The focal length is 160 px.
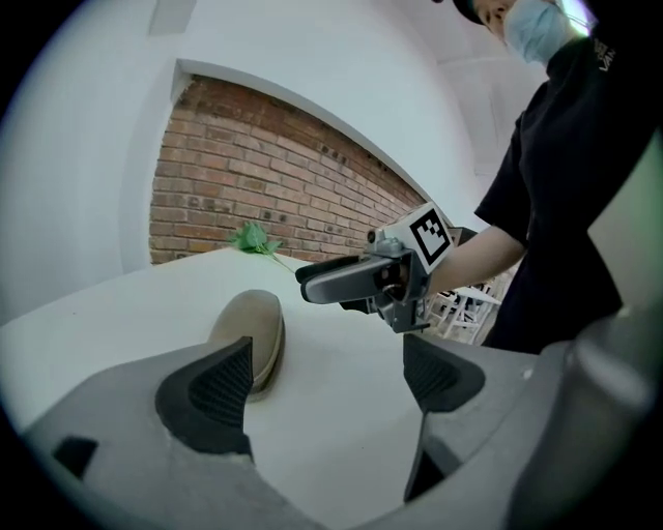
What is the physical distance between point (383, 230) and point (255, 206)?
63.9 cm

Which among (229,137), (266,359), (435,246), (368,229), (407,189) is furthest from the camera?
(407,189)

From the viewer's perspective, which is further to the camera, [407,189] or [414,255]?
[407,189]

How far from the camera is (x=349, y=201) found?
94.2cm

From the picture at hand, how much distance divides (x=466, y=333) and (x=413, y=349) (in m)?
2.66

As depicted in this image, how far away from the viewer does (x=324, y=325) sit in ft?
0.92

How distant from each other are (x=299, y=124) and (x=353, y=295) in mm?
870

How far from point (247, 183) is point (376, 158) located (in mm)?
826

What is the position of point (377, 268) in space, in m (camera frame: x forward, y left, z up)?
(0.145, -0.043, -0.006)

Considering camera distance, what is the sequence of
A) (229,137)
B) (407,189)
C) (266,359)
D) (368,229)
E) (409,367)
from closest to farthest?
(409,367), (266,359), (229,137), (368,229), (407,189)

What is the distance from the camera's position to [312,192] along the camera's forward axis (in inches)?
30.89

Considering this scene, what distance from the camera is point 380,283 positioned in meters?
0.15

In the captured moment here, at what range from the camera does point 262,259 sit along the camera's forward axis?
0.54m

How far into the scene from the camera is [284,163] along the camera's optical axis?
65.0cm

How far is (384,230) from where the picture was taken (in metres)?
0.21

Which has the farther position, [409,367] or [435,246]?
[435,246]

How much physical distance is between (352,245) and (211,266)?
0.86 m

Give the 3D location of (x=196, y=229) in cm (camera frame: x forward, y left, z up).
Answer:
(52.7, 56.7, 13.8)

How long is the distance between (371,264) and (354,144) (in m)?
1.00

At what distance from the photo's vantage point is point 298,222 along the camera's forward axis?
31.30 inches

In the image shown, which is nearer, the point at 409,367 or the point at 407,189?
the point at 409,367

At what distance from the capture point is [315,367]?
0.18 meters

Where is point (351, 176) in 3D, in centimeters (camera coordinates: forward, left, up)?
(89.0, -12.2, 53.1)
